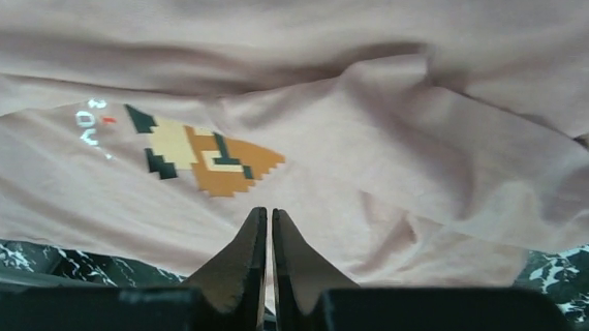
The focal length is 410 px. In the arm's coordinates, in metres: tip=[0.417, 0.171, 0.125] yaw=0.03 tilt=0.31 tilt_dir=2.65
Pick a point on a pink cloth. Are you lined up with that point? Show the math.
Pink cloth: at (407, 55)
Going straight down, the gripper lands at: (310, 104)
Error right in the image ≈ 0.043 m
Error up in the image ≈ 0.025 m
Image right, in the arm's axes = (cos(yaw), sin(yaw)) = (cos(0.03), sin(0.03)) = (1.000, 0.030)
Image up, in the arm's axes = (-sin(yaw), cos(yaw)) = (-0.030, 1.000)
Move = error right × image right + error up × image up = 0.043 × (1.000, 0.030) + 0.025 × (-0.030, 1.000) = (0.042, 0.026) m
Target = tip + move = (0.417, 0.171) + (0.042, 0.026) = (0.459, 0.197) m
Distance to move = √(0.042² + 0.026²) = 0.049 m
Lined up (within 0.02 m)? 0.049 ≥ 0.02, so no
